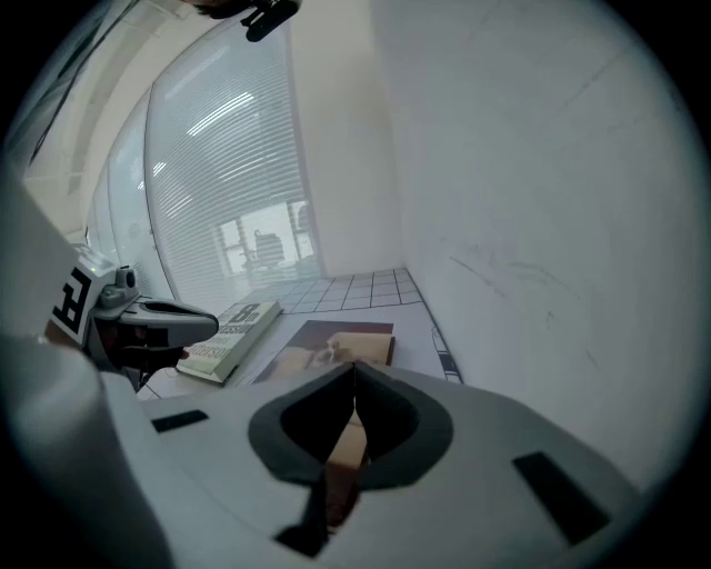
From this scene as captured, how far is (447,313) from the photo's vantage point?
0.723 ft

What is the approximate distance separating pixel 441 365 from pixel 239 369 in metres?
0.32

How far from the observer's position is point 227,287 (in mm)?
692

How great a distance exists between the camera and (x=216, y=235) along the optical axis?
60.3 centimetres

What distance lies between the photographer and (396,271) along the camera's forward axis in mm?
517

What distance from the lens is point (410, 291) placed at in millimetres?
384

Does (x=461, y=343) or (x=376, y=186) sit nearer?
(x=461, y=343)

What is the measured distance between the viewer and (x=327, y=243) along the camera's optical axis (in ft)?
1.79

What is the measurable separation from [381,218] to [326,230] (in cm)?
18.2

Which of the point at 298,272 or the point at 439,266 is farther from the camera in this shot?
the point at 298,272

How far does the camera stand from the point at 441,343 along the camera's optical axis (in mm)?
222

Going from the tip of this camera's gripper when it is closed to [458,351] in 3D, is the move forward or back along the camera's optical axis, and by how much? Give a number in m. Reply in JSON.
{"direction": "forward", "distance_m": 0.076}

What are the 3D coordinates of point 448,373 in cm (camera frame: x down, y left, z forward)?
(11.5, -11.5, 17.4)

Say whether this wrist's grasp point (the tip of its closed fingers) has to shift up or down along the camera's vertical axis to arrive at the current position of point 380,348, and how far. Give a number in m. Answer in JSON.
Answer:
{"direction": "down", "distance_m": 0.033}

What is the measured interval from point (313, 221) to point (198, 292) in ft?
2.65

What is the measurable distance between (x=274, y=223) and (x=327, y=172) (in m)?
0.27

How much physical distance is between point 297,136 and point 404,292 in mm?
588

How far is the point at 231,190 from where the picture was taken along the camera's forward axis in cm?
52.9

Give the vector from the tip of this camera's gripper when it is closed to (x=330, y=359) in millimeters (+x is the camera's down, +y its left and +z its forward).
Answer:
(47, 24, 94)

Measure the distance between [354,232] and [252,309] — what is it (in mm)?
369

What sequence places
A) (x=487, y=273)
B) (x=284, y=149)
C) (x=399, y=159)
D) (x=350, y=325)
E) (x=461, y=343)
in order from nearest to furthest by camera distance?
1. (x=487, y=273)
2. (x=461, y=343)
3. (x=350, y=325)
4. (x=399, y=159)
5. (x=284, y=149)

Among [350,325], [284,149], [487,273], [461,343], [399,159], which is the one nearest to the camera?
[487,273]

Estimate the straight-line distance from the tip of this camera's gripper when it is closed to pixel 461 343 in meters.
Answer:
0.15

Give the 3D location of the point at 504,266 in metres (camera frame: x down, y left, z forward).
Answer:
(-0.010, -0.109, 0.097)

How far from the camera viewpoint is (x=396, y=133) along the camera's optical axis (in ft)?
1.13

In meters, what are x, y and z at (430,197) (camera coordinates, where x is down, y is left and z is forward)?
(-0.129, -0.117, 0.230)

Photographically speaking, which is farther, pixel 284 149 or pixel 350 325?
pixel 284 149
